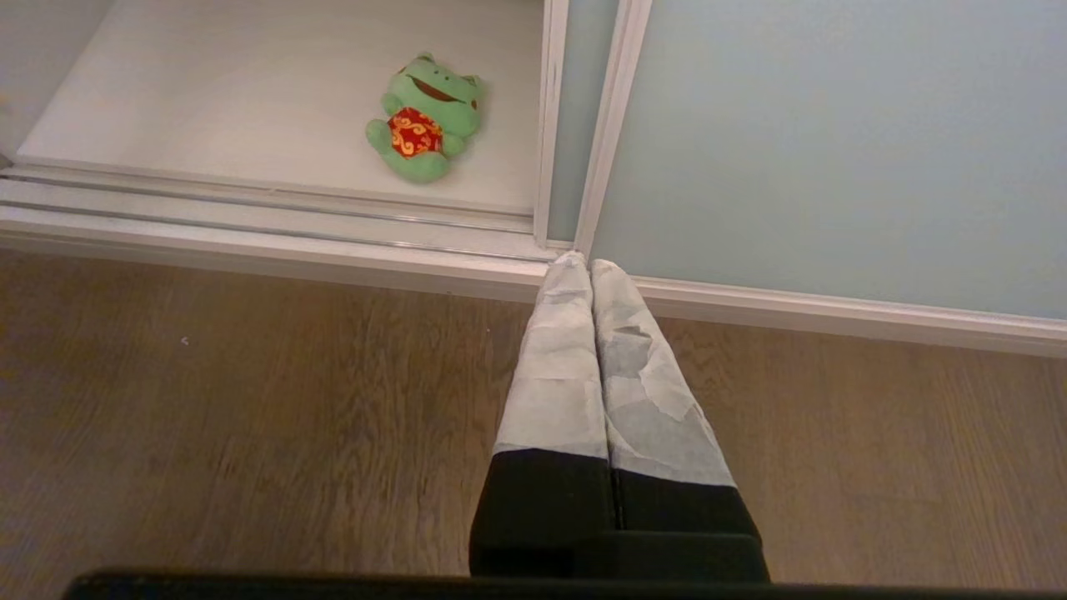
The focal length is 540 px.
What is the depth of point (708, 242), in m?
0.60
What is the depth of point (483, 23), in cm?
87.0
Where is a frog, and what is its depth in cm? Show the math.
Pixel: (431, 98)
Opposite edges: (398, 174), (450, 70)
Size in the image = sqrt((450 - 398)^2 + (174 - 70)^2) = 116 px
True size: about 16.1 cm
Distance from the camera = focal length * true size / size in the image = 540 * 16.1 / 116 = 74.9 cm
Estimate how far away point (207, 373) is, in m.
0.70
